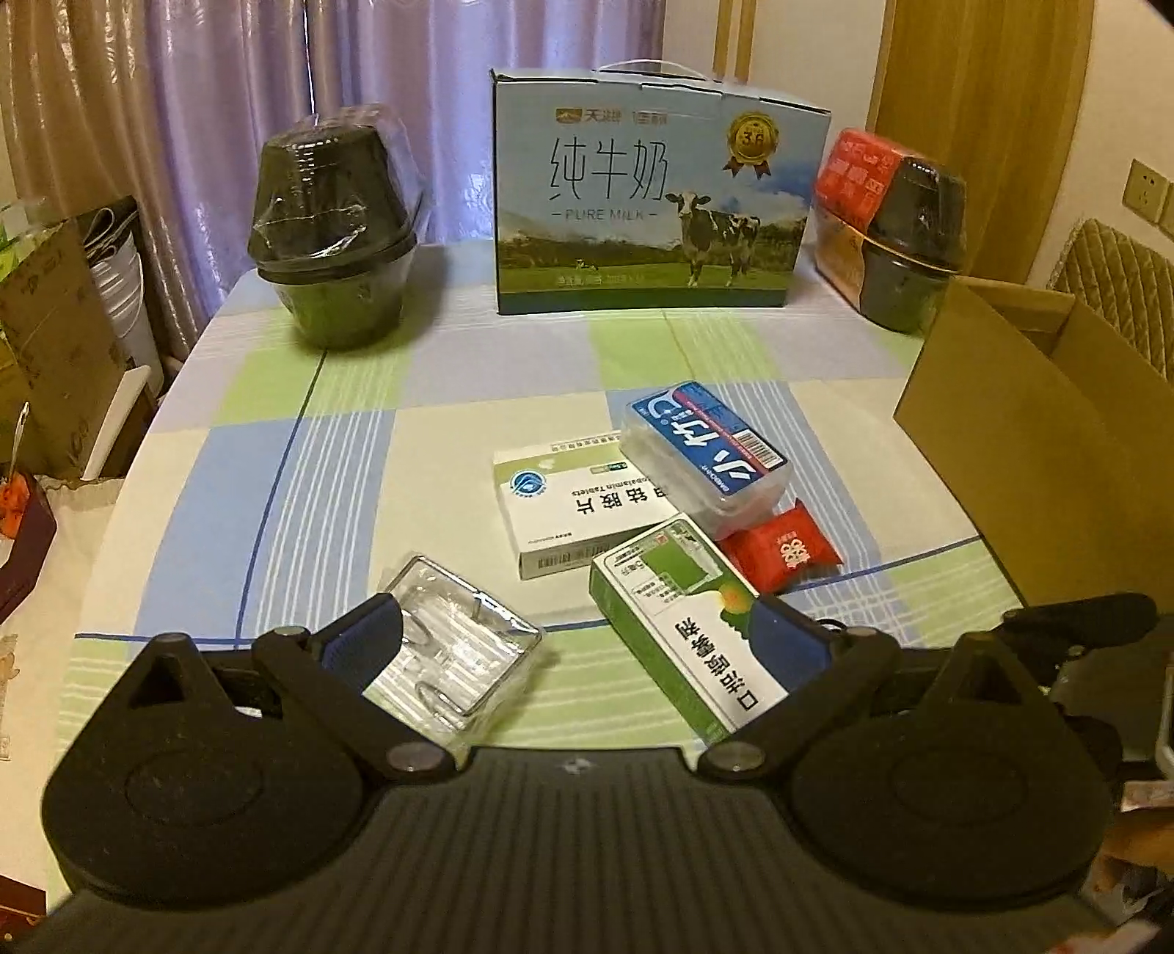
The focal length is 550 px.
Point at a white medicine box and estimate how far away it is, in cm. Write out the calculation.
Location: (579, 505)
Edges: (503, 519), (649, 482)
Span in the image = sqrt((649 - 503)^2 + (519 - 482)^2) = 151 px
True span: about 7.9 cm
Distance = focal length * true span / span in the image = 550 * 7.9 / 151 = 28.8 cm
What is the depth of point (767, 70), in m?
0.69
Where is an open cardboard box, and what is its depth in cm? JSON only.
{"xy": [1028, 456], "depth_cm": 25.3}
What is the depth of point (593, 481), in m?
0.29
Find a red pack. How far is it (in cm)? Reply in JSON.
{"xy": [785, 550], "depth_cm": 26.9}
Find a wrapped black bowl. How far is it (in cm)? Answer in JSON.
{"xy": [338, 235], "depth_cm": 32.0}
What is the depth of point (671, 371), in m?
0.41
